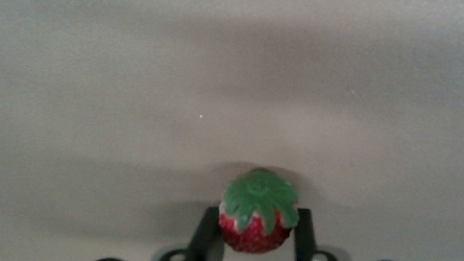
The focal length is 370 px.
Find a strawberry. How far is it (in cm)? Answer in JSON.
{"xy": [257, 213], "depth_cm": 13.7}
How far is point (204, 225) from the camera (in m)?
0.141
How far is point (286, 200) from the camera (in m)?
0.144
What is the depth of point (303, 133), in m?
0.153
